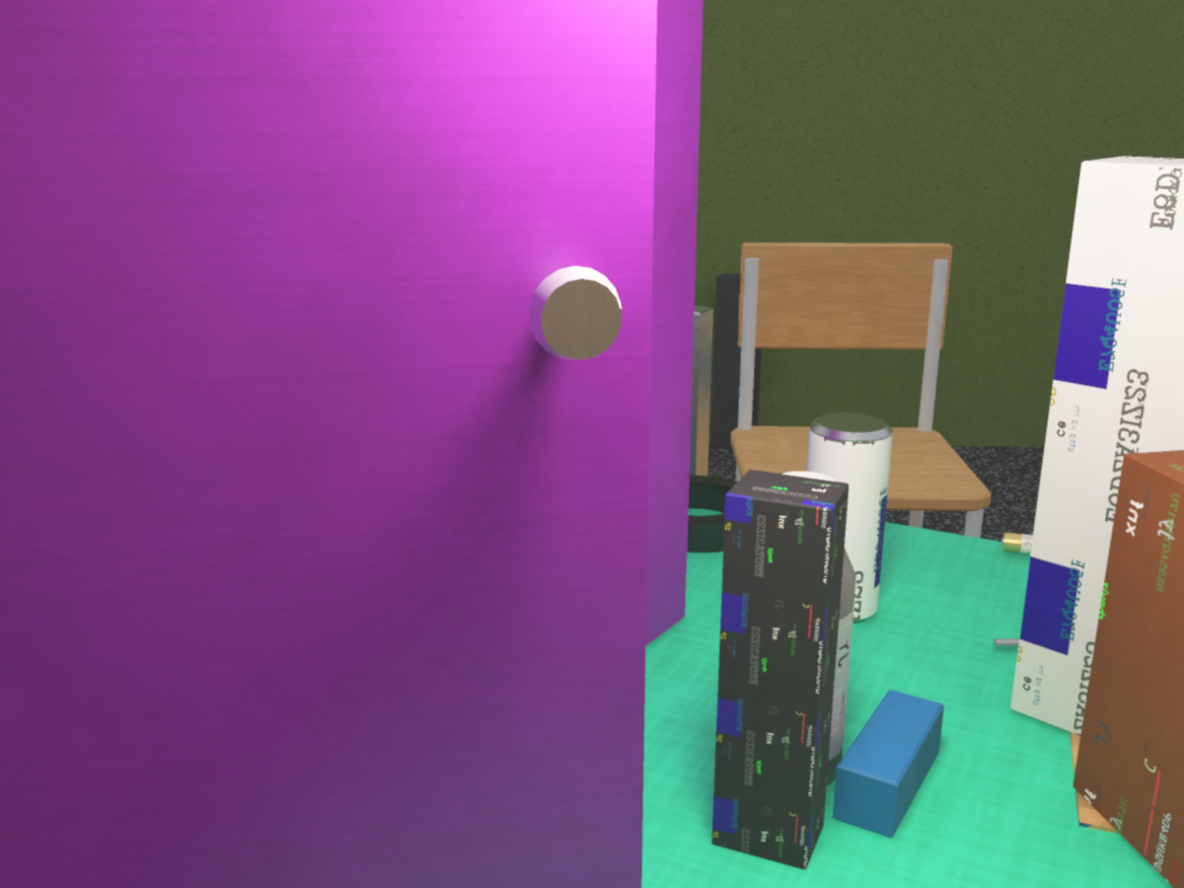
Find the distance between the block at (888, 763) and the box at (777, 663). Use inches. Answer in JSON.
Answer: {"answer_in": 3.9}
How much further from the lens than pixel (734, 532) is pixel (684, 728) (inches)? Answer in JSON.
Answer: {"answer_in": 5.8}
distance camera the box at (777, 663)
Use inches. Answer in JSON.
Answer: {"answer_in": 19.5}
